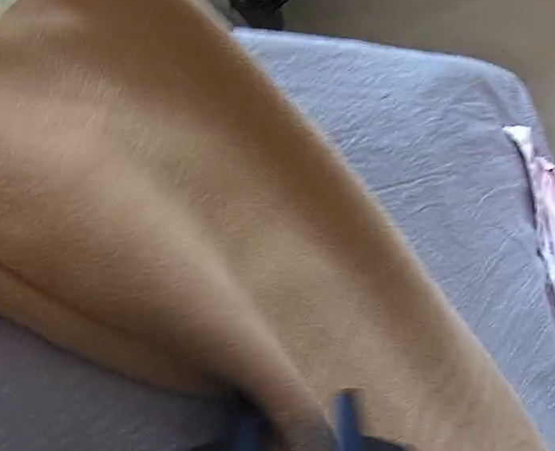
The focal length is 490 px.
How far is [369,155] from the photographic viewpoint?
0.196m

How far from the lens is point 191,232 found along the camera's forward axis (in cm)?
11.7

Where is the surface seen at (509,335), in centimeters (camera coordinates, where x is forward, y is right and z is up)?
(25.6, 13.3, -6.1)

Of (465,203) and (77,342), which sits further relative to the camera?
(465,203)

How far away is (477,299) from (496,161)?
0.349ft

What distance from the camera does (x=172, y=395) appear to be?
115mm

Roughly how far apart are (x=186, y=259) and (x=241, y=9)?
528 millimetres

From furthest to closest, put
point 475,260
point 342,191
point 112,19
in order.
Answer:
point 475,260 > point 342,191 > point 112,19

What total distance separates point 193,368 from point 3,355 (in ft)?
0.151

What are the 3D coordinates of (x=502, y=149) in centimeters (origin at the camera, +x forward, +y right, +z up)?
(30.8, 15.1, 5.5)

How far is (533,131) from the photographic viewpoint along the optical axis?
36.9 centimetres

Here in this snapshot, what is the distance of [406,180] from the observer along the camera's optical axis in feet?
0.688

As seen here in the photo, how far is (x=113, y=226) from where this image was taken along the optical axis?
10.0 cm

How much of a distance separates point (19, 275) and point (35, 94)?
0.041m

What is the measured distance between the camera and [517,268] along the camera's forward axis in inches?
11.17

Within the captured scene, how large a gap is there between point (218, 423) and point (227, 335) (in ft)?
0.095

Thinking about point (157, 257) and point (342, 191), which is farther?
point (342, 191)

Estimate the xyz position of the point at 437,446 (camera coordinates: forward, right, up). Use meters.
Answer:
(0.173, 0.063, -0.086)

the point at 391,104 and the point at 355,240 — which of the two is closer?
the point at 355,240

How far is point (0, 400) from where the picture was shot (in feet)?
0.283

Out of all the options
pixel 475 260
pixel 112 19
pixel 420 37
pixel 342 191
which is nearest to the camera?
pixel 112 19

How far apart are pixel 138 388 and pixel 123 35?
89 millimetres

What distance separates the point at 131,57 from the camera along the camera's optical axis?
0.391ft
